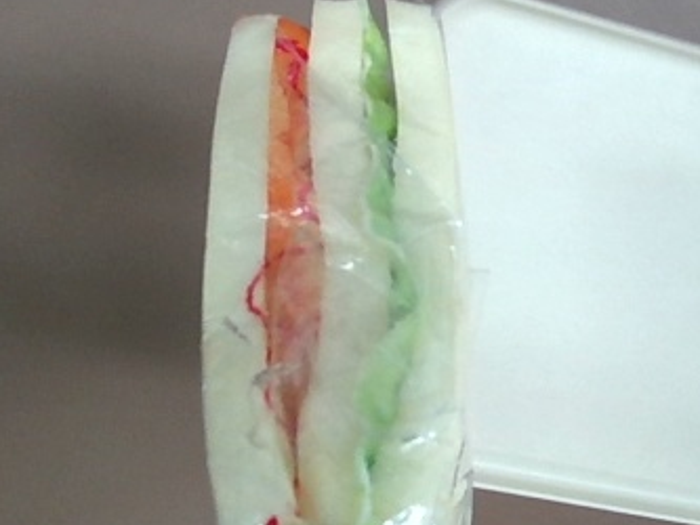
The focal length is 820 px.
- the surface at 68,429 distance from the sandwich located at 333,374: 15 inches
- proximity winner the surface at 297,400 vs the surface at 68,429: the surface at 297,400
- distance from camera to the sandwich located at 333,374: 5 inches
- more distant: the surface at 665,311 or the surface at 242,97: the surface at 665,311
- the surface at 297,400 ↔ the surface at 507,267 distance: 13 inches
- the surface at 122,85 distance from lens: 16 inches
